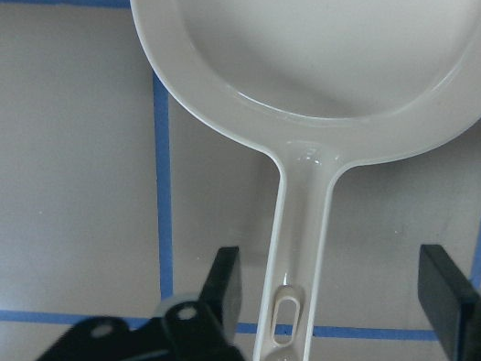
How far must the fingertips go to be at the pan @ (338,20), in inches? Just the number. 6.7
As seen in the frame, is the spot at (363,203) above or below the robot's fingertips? above
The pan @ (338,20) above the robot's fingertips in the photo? yes
